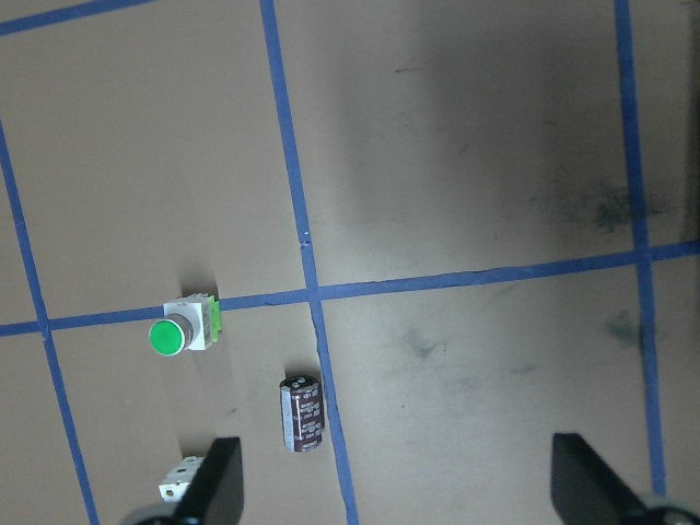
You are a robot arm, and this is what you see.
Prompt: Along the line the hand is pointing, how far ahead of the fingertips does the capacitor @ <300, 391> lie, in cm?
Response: about 22 centimeters

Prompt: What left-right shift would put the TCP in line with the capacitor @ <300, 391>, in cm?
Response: 5 centimeters left

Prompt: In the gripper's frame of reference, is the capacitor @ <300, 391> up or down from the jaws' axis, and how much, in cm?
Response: 6 centimeters down

